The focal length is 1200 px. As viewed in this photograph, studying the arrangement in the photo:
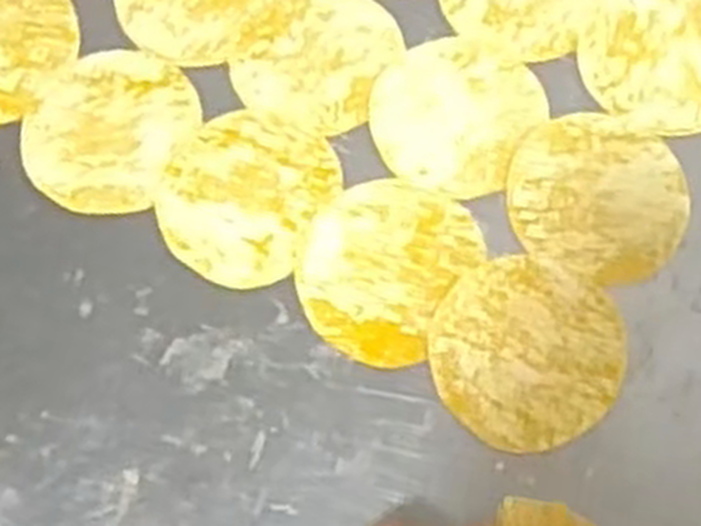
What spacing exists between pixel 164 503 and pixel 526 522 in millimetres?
157

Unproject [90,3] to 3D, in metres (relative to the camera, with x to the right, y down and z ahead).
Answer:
(-0.128, -0.128, 0.593)

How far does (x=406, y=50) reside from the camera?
0.576m

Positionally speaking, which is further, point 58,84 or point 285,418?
point 58,84

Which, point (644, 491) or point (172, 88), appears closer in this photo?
point (644, 491)

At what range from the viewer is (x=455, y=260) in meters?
0.535

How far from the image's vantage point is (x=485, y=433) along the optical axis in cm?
50.8

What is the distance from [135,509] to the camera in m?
0.509

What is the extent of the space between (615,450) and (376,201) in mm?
152

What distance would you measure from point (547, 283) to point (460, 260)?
40 mm

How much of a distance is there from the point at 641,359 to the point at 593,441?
4.2 cm

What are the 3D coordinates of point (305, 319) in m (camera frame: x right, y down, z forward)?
(-0.019, 0.024, 0.531)

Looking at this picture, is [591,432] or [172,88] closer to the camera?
[591,432]

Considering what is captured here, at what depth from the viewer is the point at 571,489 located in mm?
495

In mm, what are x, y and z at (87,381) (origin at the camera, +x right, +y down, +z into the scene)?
(-111, 50, 528)

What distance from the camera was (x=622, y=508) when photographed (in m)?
0.491

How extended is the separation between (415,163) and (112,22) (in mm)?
167

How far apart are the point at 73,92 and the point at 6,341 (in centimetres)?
12.3

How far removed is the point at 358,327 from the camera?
52.8cm

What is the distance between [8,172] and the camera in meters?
0.560

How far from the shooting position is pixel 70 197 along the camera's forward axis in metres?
0.554
